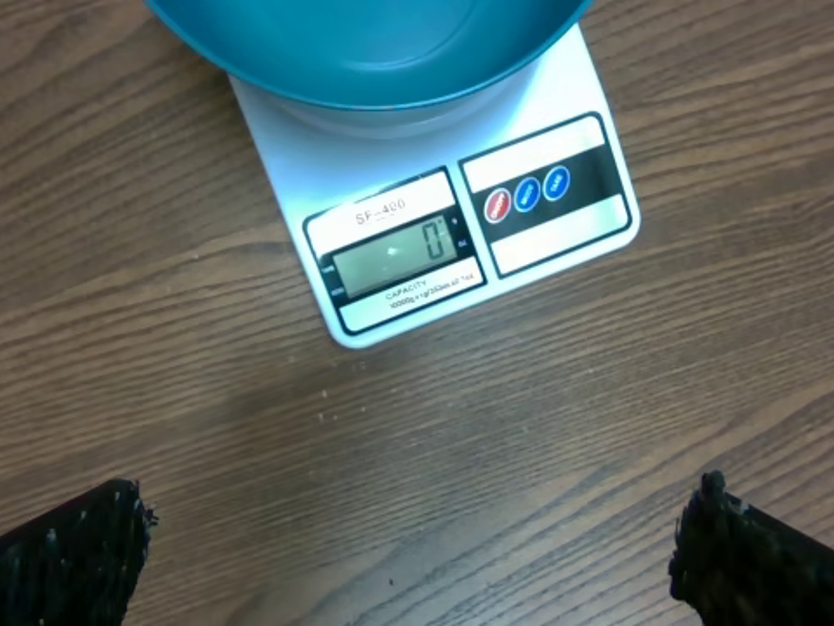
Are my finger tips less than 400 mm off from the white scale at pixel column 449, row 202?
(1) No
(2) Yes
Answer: 2
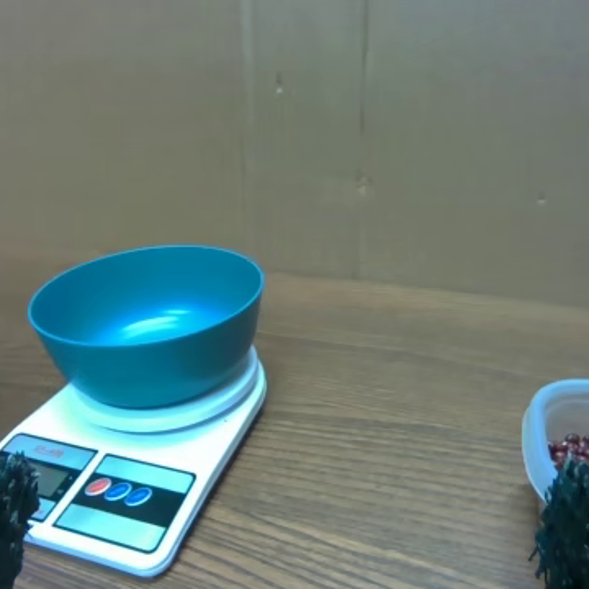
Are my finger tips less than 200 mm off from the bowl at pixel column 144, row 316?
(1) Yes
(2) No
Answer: 2
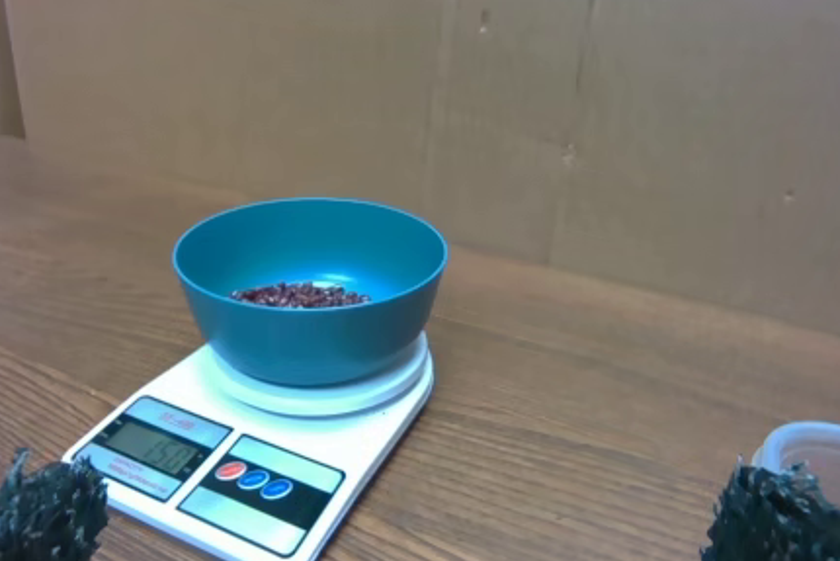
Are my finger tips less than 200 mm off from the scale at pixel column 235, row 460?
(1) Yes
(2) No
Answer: 2
